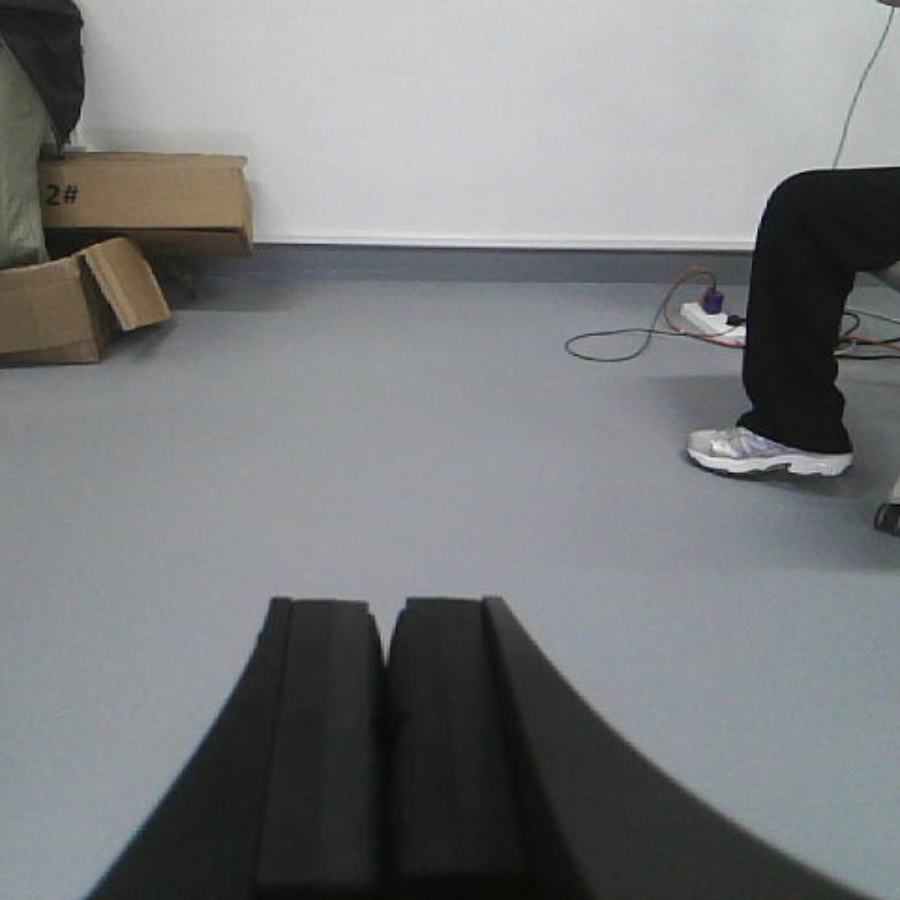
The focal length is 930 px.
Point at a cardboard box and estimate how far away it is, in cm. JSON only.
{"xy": [171, 201], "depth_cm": 230.6}
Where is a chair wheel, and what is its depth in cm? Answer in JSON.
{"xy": [893, 514], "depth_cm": 168.9}
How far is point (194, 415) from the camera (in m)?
2.02
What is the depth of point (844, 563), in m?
1.63
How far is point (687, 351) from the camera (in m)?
2.36
